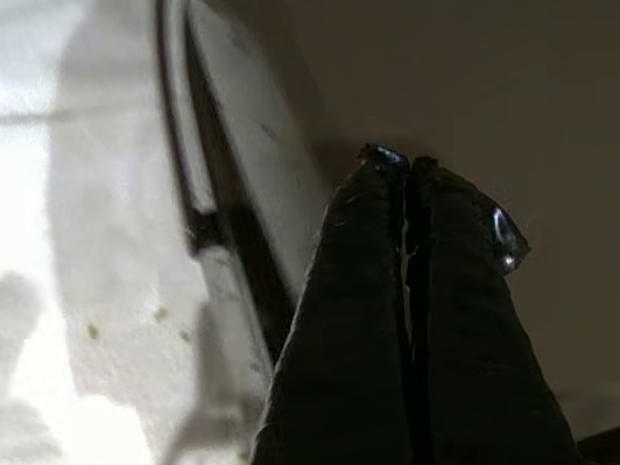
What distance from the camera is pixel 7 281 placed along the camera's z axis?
41.7 cm

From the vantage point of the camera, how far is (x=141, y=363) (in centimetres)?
41.3

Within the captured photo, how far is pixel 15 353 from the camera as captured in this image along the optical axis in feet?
1.33

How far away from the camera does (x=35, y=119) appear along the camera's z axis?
1.477ft

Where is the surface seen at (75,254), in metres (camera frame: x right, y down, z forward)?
(-0.131, 0.013, 0.429)

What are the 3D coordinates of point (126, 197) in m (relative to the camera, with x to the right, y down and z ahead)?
(-0.106, -0.020, 0.445)

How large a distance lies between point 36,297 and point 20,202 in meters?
0.06

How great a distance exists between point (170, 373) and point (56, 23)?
221 millimetres

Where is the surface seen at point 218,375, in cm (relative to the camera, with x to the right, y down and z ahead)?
(-5.0, 7.9, 41.7)

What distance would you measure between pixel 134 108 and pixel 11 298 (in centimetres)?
13.2

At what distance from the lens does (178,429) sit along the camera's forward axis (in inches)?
15.85

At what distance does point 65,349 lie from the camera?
1.343ft

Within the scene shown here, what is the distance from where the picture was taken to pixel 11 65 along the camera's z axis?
45.0cm

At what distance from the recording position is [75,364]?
0.41m

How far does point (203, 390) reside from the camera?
41.2 cm

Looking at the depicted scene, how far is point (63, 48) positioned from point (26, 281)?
143 millimetres
